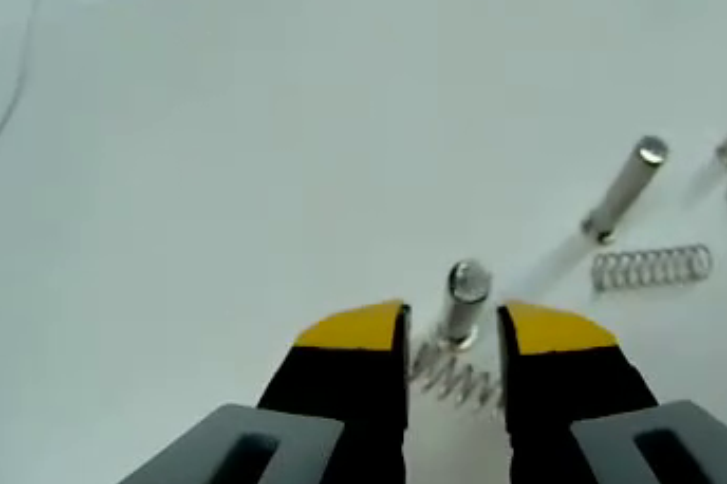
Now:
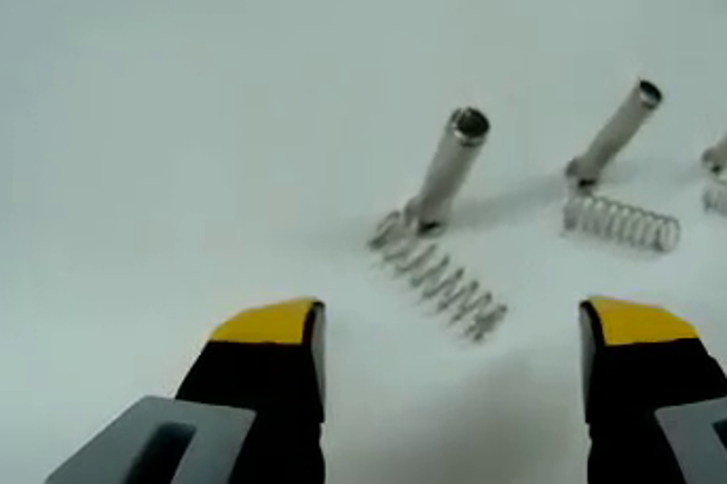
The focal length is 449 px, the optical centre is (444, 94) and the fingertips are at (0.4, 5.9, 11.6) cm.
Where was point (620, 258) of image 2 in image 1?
[656, 302]
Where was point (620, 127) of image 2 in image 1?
[628, 185]
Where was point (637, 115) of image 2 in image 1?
[643, 172]
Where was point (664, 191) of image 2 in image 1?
[685, 209]
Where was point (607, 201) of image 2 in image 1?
[631, 253]
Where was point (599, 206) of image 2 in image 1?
[624, 260]
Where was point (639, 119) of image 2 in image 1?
[647, 176]
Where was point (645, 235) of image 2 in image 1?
[677, 271]
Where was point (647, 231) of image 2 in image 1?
[678, 267]
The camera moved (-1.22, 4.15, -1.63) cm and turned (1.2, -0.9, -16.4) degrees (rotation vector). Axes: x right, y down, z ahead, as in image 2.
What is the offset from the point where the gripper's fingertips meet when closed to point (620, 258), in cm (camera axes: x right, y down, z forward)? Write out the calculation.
Match in image 1: (656, 302)
Lens distortion: too large to triangulate
Estimated depth: about 16.9 cm
Right of the camera: about 7.4 cm
Down from the camera: about 6.9 cm
From the fingertips = (right, down, depth) - fingertips = (7.4, 6.9, 16.9) - (0.4, 5.9, 11.6) = (7.0, 1.0, 5.3) cm
Between the fingers? no
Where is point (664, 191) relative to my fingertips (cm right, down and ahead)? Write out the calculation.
Match in image 1: (685, 209)
Lens distortion: too large to triangulate
Estimated depth: about 20.0 cm
Right of the camera: about 10.9 cm
Down from the camera: about 4.8 cm
From the fingertips = (right, down, depth) - fingertips = (10.9, 4.8, 20.0) - (0.4, 5.9, 11.6) = (10.5, -1.1, 8.4) cm
Between the fingers? no
